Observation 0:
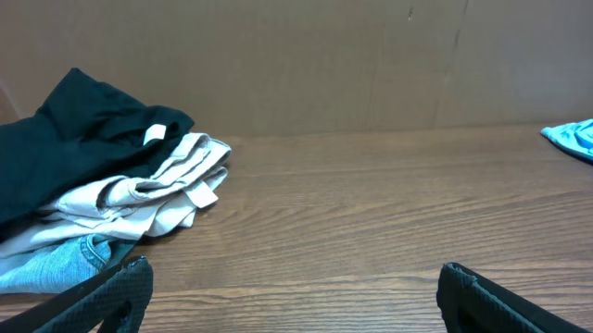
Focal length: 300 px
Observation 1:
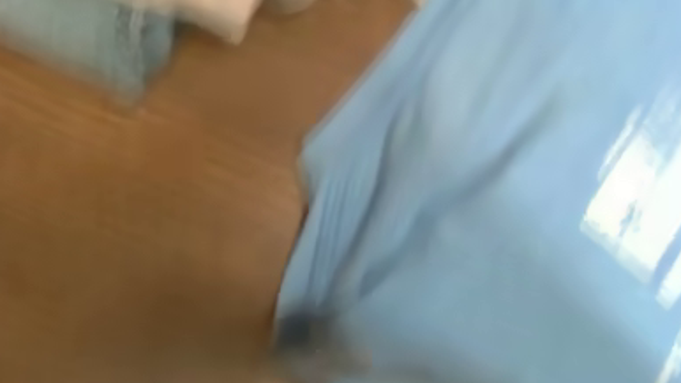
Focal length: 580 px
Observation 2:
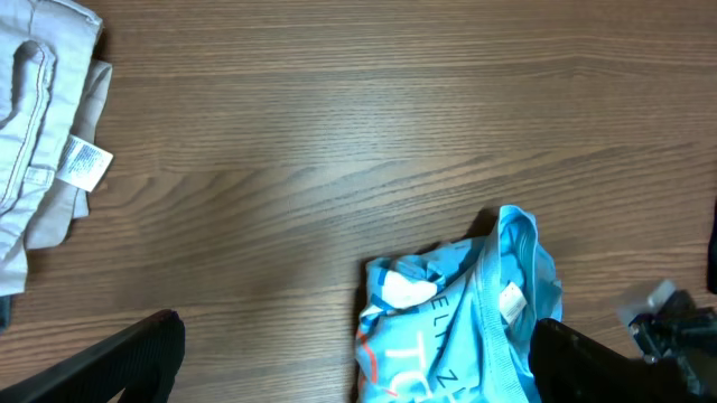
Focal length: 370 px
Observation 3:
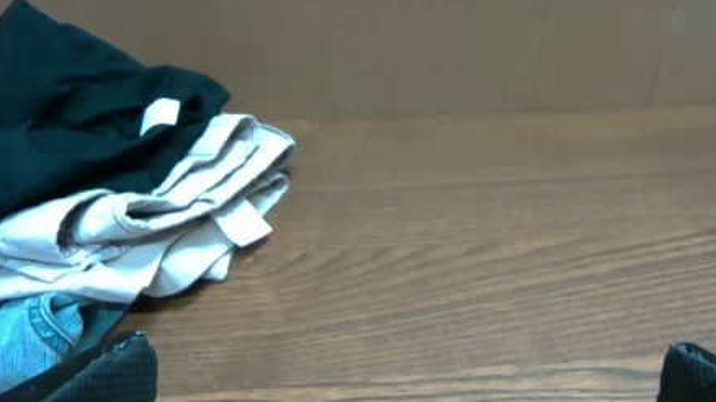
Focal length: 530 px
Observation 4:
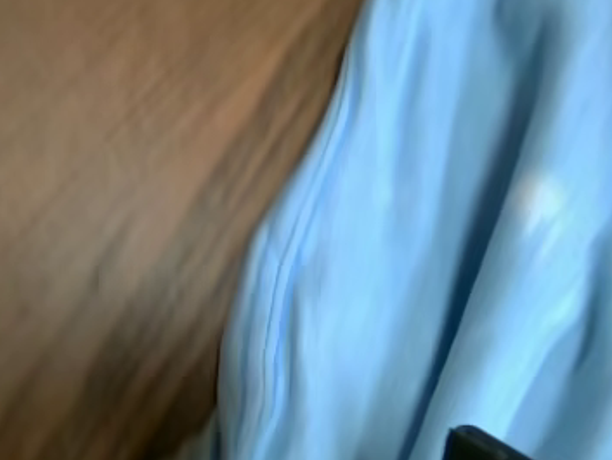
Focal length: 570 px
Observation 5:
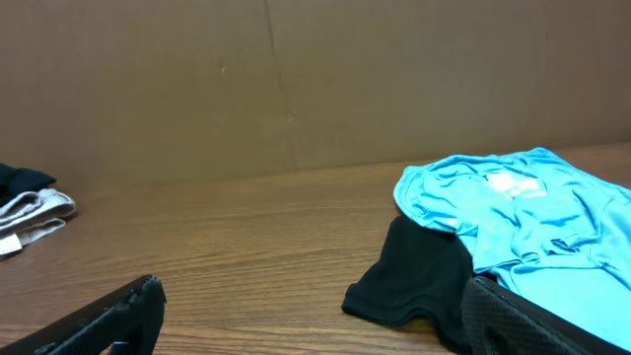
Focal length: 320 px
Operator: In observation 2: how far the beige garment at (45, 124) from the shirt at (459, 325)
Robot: Approximately 37.5 cm.
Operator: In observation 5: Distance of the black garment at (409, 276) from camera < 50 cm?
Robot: Yes.
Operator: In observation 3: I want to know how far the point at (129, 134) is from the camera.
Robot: Approximately 41.1 cm.
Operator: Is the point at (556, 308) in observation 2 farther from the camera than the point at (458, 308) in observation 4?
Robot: Yes.
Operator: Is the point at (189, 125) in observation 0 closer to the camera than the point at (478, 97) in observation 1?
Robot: No.
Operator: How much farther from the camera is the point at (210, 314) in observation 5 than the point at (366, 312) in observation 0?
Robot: 7.0 cm.
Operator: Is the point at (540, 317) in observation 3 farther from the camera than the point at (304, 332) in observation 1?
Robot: Yes.
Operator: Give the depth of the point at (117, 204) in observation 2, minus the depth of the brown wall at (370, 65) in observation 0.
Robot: -23.4 cm.
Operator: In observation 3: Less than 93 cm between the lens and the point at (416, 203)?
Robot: Yes.
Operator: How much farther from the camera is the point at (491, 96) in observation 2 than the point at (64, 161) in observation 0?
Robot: 7.9 cm.
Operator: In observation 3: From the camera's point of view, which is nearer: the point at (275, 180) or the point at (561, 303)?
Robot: The point at (561, 303).
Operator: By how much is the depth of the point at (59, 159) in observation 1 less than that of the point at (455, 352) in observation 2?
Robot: 4.4 cm.
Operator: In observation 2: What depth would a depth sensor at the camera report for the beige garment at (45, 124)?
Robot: Approximately 27.5 cm.
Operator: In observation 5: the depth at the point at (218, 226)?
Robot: Approximately 50.9 cm.
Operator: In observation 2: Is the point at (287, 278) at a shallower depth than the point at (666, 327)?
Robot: No.
